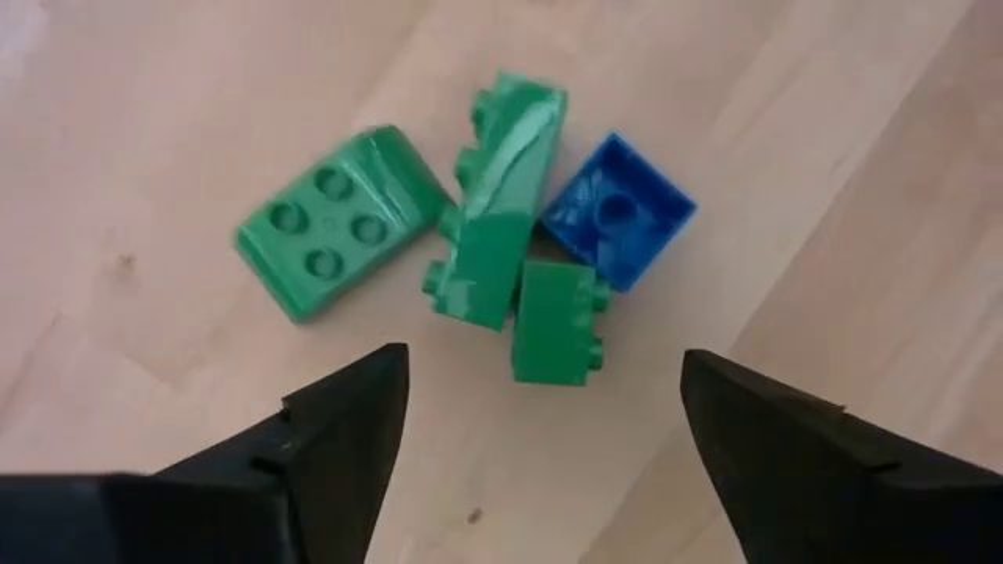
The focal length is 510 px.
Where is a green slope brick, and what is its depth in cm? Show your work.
Pixel: (517, 116)
Endpoints: (460, 318), (527, 80)
Size in the image = sqrt((527 - 460)^2 + (318 - 80)^2) = 247 px
True size: about 6.2 cm
Distance = focal length * true size / size in the image = 510 * 6.2 / 247 = 12.8 cm
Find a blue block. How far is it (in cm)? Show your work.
Pixel: (621, 210)
Endpoints: (575, 177), (659, 250)
Size in the image = sqrt((659 - 575)^2 + (250 - 177)^2) = 111 px
True size: about 3.0 cm
Distance = focal length * true size / size in the image = 510 * 3.0 / 111 = 13.8 cm
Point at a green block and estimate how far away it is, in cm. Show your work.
Pixel: (353, 210)
Endpoints: (262, 280), (420, 159)
Size in the image = sqrt((420 - 262)^2 + (280 - 159)^2) = 199 px
True size: about 5.6 cm
Distance = focal length * true size / size in the image = 510 * 5.6 / 199 = 14.4 cm
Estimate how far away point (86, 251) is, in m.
0.16
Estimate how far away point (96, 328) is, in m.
0.16
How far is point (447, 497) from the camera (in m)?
0.16
